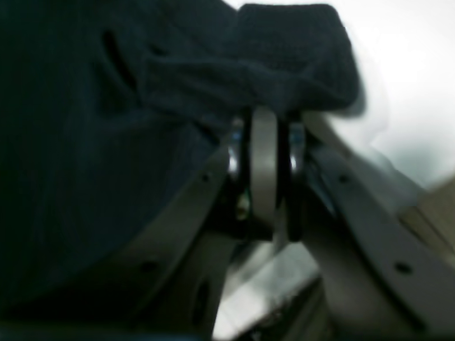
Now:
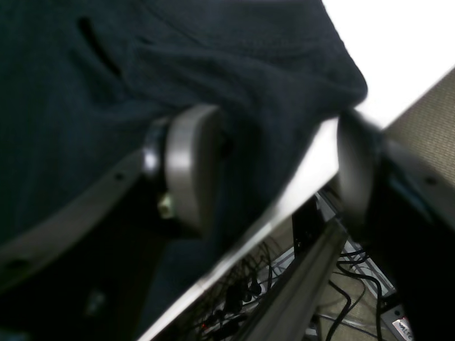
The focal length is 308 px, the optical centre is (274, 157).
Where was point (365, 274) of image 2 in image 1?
hidden
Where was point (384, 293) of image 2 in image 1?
hidden
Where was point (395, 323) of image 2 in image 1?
out of view
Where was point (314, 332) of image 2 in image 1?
out of view
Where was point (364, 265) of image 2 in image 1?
hidden
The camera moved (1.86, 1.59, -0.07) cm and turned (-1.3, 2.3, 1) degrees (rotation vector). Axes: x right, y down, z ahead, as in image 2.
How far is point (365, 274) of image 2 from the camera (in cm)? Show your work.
In image 1: hidden, so can't triangulate
Depth: about 83.6 cm
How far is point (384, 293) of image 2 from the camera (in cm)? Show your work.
In image 1: hidden, so can't triangulate
Depth: about 80.8 cm
